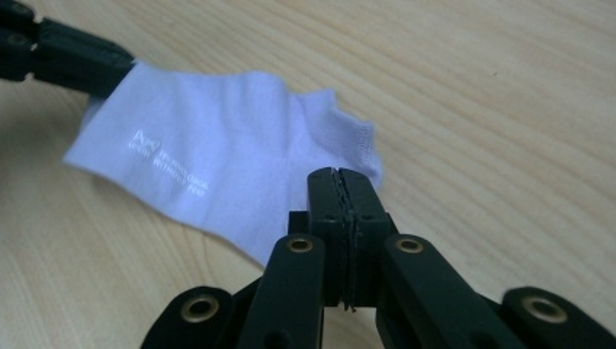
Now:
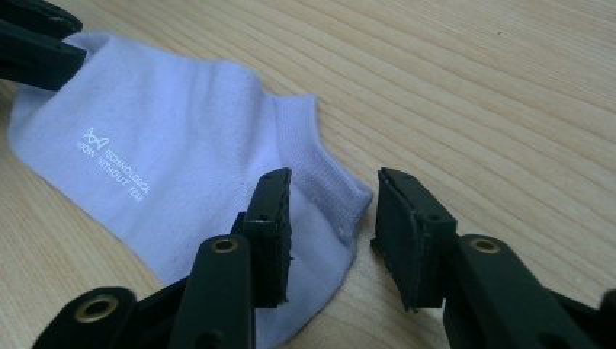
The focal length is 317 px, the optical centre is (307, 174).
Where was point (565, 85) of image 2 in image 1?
[549, 126]
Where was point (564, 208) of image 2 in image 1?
[533, 239]
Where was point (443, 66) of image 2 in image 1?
[441, 102]
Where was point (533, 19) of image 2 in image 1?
[528, 63]
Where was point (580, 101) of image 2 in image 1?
[561, 142]
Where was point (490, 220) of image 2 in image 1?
[467, 244]
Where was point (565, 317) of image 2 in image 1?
on the gripper
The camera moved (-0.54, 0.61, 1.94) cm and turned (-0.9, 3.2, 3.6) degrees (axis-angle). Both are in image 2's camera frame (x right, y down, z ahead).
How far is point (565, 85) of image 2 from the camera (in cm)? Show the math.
In image 1: (549, 126)
Lens distortion: small
Without the rotation = (549, 126) rotated by (0.9, -3.2, -3.6) degrees = (519, 109)
Parallax in x = 519 - 565 = -46 px
Pixels from centre = 519 - 307 = 212 px
Depth = (focal length × move right - pixels from centre × move ahead) / parallax = (317 × (-0.54) - 212 × 1.94) / (-46) = (-171.18 - 411.28) / (-46) = -582.46 / (-46) = 12.7 cm
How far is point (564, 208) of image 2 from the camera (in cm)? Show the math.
In image 1: (533, 239)
Lens distortion: small
Without the rotation = (533, 239) rotated by (0.9, -3.2, -3.6) degrees = (510, 218)
Parallax in x = 510 - 564 = -54 px
Pixels from centre = 510 - 307 = 203 px
Depth = (focal length × move right - pixels from centre × move ahead) / parallax = (317 × (-0.54) - 203 × 1.94) / (-54) = (-171.18 - 393.82) / (-54) = -565 / (-54) = 10.5 cm
